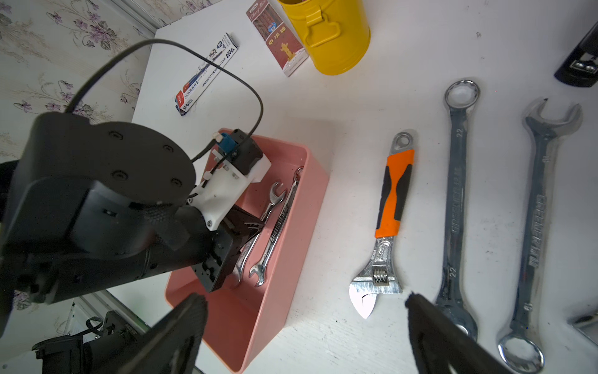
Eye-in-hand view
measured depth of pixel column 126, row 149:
122 mm
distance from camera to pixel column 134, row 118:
619 mm
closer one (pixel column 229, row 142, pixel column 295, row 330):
Pixel column 229, row 142
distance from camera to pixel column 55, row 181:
104 mm
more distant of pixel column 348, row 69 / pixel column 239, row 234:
Pixel column 348, row 69
